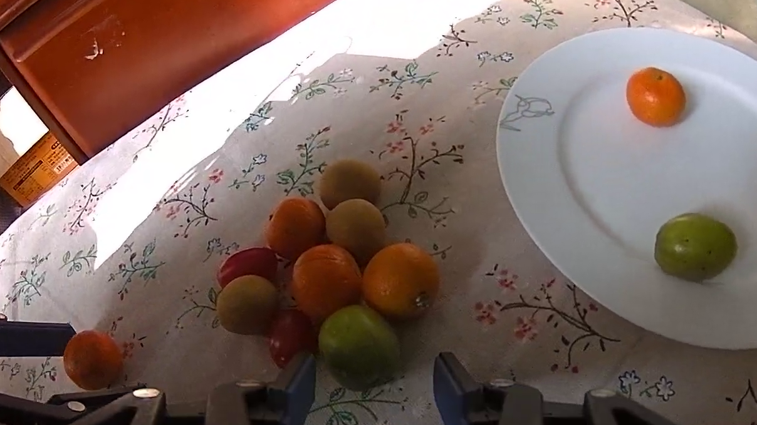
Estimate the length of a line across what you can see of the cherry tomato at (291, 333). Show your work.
Physical size ≈ 2.0 cm
Edge pixels: (269, 345), (312, 324)
Apparent size = √((312 − 269)² + (345 − 324)²) = 48 px
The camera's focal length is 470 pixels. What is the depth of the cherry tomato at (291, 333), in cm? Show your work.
Depth = focal length × physical size / apparent size = 470 × 2.0 / 48 = 19.6 cm
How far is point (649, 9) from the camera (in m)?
0.254
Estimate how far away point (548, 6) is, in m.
0.286
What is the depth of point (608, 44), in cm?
23.2
